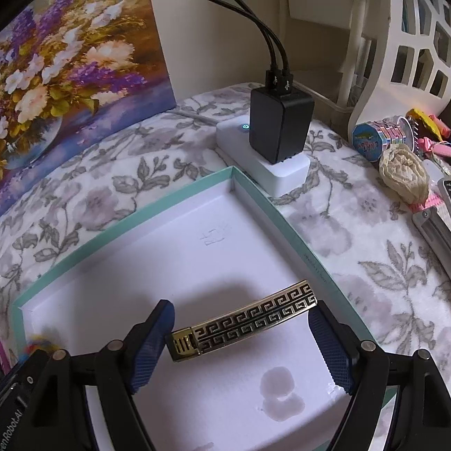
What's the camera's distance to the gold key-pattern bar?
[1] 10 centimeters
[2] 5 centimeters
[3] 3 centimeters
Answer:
[1]
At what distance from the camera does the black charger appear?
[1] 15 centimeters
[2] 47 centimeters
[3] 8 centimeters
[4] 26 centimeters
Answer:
[1]
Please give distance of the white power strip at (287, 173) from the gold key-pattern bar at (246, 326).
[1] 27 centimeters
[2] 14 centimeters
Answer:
[2]
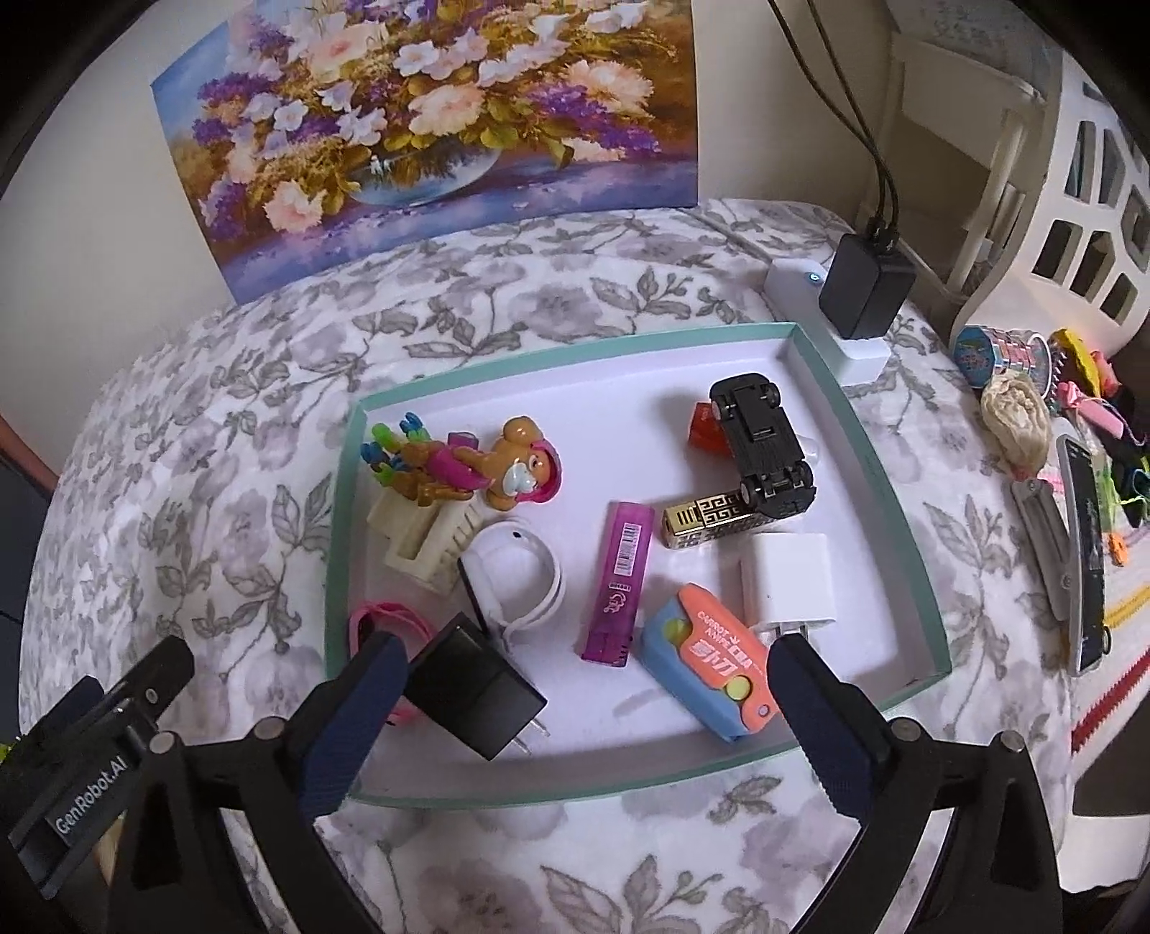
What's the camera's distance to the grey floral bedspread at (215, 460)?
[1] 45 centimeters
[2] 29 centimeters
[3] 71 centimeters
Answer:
[2]
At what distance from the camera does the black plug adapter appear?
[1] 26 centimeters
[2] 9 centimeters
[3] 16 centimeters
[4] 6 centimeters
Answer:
[3]
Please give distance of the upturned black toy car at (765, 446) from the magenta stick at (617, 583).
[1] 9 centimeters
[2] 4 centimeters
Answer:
[1]
